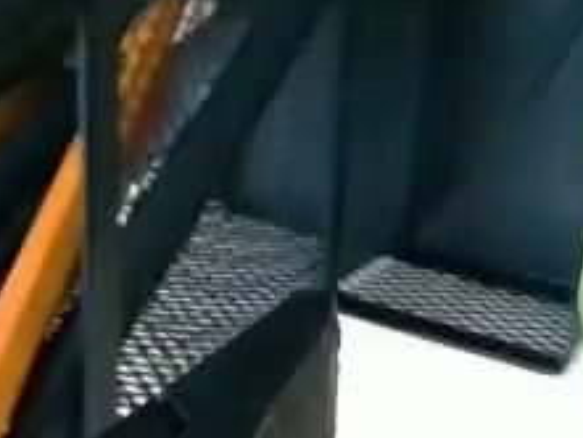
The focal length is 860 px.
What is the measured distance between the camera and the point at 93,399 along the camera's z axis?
12.2 cm

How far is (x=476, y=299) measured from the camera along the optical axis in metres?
0.178

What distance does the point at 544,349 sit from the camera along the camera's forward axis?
0.515 ft

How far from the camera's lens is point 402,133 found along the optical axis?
19.1 centimetres

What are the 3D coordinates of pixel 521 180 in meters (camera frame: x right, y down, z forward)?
(0.050, -0.008, 0.181)

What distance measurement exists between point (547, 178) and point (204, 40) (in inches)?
3.12

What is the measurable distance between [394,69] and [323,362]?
0.350 feet

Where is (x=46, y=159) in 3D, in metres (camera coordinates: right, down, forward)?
(-0.037, -0.009, 0.136)

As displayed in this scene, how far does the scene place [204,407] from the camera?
0.244 ft

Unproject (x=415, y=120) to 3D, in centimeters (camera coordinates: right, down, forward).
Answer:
(2.8, -2.2, 19.0)

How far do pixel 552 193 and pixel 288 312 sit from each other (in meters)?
0.099

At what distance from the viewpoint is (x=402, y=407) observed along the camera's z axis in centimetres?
21.6

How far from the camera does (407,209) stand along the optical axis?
0.196 meters

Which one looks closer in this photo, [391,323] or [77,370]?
[77,370]

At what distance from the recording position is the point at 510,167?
182mm

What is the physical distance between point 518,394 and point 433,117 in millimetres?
68

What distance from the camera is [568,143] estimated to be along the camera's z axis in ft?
0.567

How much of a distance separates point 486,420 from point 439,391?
0.044ft

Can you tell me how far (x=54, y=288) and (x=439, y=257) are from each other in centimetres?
9.8
